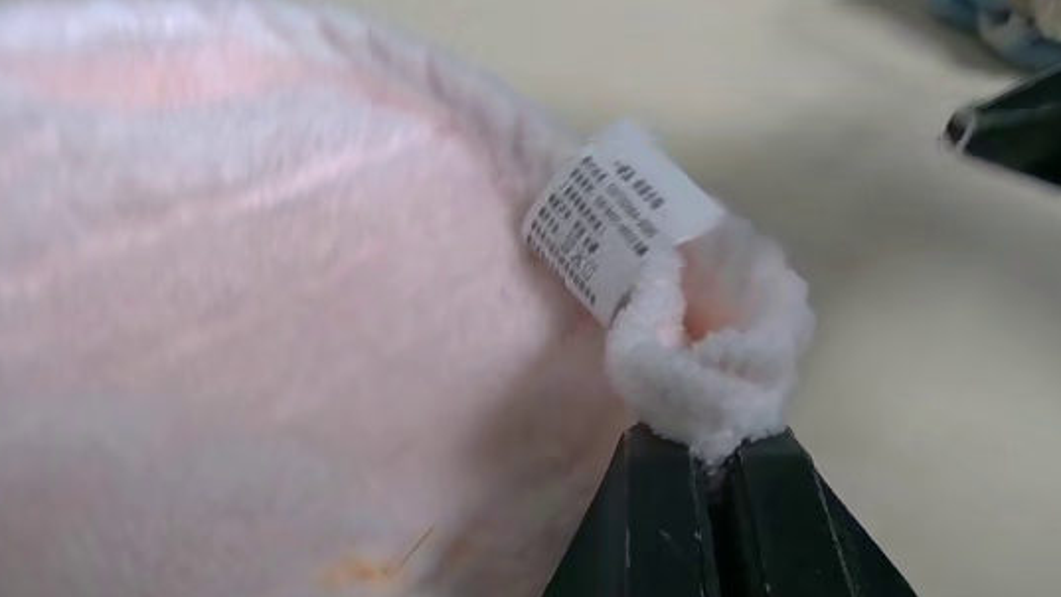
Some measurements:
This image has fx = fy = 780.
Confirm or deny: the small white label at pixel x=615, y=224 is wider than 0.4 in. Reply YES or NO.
YES
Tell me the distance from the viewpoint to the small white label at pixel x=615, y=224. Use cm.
10.8 cm
